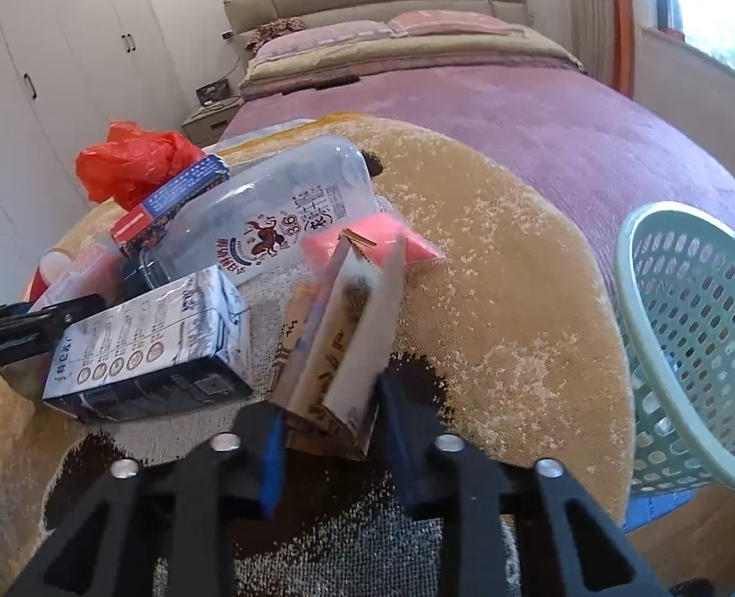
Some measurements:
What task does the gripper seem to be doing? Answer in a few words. Picking up litter
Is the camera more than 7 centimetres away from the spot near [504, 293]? Yes.
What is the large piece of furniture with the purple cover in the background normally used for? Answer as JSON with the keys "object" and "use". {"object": "bed", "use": "sleeping"}
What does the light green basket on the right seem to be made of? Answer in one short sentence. It seems to be made of plastic.
